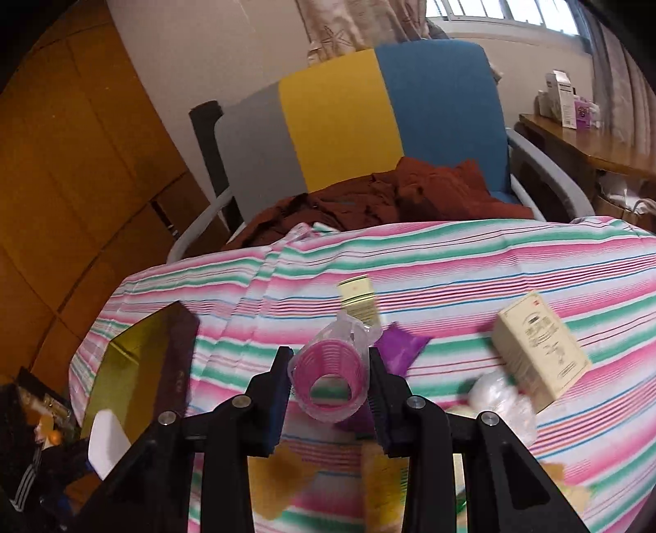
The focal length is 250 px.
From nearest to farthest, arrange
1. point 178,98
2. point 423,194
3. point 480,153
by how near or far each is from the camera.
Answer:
point 423,194 < point 480,153 < point 178,98

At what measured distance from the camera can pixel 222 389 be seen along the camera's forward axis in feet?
0.90

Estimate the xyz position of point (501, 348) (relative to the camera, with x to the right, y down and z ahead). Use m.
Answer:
(0.166, 0.058, 0.194)

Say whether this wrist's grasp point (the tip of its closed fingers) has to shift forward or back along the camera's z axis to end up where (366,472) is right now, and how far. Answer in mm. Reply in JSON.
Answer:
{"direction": "forward", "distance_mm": 31}

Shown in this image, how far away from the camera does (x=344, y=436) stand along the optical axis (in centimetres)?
20.2

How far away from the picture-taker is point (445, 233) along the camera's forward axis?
0.33 m

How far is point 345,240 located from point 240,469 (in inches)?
14.40

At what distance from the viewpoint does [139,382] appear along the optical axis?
1.121 feet

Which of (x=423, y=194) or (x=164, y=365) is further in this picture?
(x=423, y=194)

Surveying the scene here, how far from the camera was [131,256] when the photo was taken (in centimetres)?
98.1

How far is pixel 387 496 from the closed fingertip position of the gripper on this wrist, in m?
0.13

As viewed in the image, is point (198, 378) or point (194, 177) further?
point (194, 177)

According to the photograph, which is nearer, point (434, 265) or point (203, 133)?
point (434, 265)

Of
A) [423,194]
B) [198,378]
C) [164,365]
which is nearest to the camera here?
[164,365]

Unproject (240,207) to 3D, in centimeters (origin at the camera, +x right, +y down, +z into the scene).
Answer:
(-39.6, -36.7, 107.4)

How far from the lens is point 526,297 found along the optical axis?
176mm

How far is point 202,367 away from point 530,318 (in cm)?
40.1

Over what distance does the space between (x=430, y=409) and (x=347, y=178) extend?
87.4 centimetres

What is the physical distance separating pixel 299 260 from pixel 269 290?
7.4 cm

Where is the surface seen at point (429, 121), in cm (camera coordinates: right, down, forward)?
(32.3, -51.9, 62.0)

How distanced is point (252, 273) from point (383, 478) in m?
0.38

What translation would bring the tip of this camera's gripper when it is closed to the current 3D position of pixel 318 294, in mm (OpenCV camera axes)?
(-13, -27, 209)

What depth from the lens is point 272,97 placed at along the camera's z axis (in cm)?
73.6

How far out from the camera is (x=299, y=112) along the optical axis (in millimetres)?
735

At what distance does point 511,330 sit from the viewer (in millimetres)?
168

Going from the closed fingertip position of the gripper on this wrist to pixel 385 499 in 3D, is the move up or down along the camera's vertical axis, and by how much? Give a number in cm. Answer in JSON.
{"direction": "down", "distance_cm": 12.5}

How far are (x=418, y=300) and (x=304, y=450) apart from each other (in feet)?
0.67
